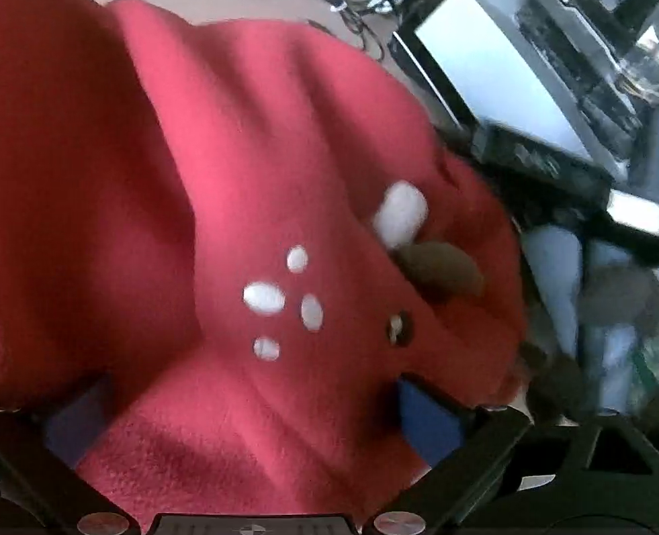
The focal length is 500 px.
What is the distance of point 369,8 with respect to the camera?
53.8cm

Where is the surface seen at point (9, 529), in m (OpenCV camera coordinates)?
(-0.041, 0.036, 0.051)

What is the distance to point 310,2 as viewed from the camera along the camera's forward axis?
0.468 m

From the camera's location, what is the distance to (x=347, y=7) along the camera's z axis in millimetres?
483

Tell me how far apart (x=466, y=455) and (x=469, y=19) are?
511mm

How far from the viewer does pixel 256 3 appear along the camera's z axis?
1.340 feet

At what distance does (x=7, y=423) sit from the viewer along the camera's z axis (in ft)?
0.264

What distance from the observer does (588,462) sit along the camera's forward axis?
0.077 meters

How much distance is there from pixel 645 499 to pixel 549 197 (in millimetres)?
190

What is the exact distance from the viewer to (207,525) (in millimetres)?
61

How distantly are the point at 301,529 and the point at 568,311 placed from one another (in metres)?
0.223

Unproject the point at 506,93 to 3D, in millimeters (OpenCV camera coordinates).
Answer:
(183, -171, 469)

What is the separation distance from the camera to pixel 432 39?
1.688 ft
